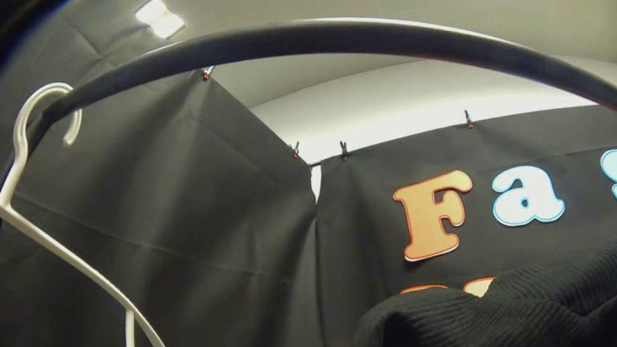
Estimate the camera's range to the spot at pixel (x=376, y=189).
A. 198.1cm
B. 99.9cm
B. 99.9cm
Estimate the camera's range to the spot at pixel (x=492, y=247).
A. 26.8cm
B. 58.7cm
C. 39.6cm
B. 58.7cm
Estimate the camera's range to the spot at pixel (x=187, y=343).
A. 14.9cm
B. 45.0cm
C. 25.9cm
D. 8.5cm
B. 45.0cm
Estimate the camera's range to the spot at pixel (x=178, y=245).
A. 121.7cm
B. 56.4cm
B. 56.4cm
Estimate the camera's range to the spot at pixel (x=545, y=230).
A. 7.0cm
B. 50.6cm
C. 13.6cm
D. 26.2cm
B. 50.6cm
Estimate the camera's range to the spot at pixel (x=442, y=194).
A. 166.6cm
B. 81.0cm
B. 81.0cm
